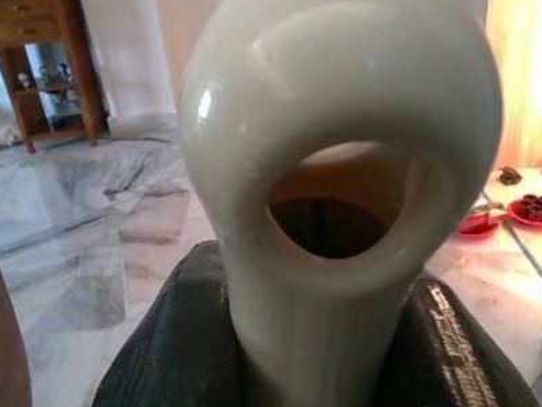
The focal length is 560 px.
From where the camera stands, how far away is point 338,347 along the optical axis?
0.204 ft

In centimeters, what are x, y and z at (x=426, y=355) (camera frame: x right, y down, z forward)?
(1.9, 1.8, 6.7)

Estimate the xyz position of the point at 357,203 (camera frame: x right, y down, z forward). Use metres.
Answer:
(0.010, 0.000, 0.064)

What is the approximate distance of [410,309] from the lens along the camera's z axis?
7.3 centimetres

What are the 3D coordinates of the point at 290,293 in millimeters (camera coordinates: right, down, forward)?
(2, 9, 58)

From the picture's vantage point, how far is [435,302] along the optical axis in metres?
0.074

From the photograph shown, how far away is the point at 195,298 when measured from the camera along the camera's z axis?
0.072 m

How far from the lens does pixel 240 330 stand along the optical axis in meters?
0.065

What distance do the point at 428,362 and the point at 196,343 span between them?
0.091 ft

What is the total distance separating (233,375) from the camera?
0.213 feet

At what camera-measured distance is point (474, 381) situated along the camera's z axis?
0.063m

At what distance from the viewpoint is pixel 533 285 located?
4.123 feet

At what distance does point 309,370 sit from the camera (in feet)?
0.211
